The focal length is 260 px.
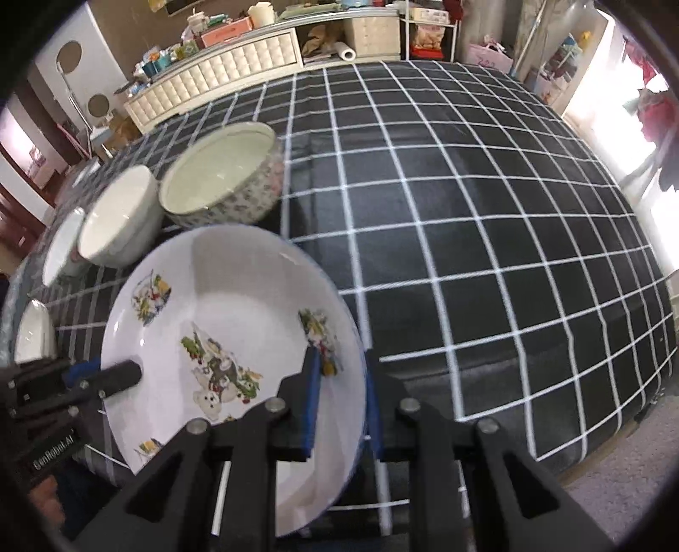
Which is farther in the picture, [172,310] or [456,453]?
[172,310]

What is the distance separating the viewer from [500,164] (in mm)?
208

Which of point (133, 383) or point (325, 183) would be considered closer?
point (133, 383)

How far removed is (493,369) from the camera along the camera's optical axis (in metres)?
0.143

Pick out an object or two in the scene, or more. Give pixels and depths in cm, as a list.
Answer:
- table (488, 255): 17.3 cm

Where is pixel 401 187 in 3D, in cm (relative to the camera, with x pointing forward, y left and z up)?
(20.5, -5.1, 8.5)

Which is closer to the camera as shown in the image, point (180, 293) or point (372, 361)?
point (372, 361)

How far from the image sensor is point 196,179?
0.635ft

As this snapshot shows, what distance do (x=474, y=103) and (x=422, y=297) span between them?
0.305 meters

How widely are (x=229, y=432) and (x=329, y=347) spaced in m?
0.063

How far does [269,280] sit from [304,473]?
0.105 meters

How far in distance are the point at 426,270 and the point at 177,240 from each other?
0.168 metres

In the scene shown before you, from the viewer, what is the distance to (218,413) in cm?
13.2

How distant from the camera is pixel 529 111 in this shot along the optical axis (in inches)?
9.86

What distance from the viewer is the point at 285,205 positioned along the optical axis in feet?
0.693

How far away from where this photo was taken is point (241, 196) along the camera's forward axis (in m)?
0.154

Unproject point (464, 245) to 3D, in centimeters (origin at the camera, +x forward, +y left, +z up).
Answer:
(17.8, -9.3, 3.2)

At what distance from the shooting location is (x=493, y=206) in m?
0.189
